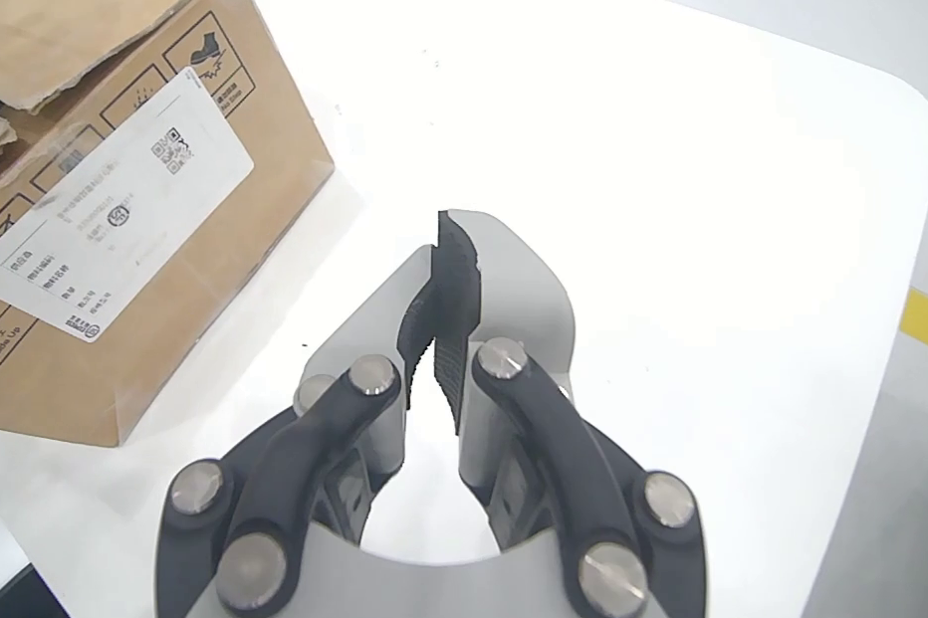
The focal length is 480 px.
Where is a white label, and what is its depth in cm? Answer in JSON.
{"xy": [100, 235], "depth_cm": 22.4}
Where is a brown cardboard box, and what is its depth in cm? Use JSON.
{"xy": [65, 20], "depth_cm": 21.8}
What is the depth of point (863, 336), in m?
0.266
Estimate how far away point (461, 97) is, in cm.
38.6
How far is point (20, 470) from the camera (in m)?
0.292
